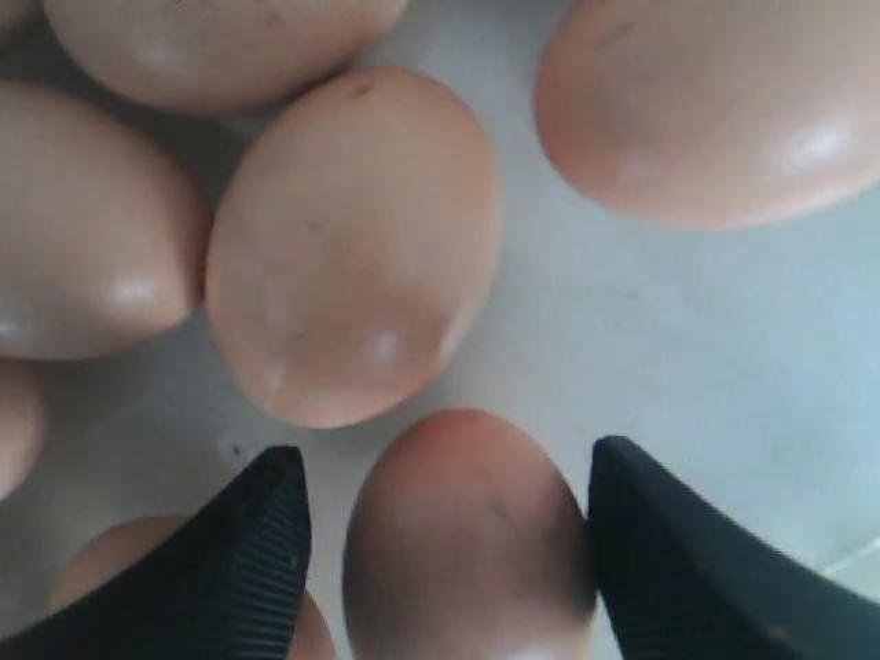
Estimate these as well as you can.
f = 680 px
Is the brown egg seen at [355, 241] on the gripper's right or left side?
Left, that's it.

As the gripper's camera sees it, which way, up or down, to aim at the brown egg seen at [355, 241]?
Up in the wrist-cam view.

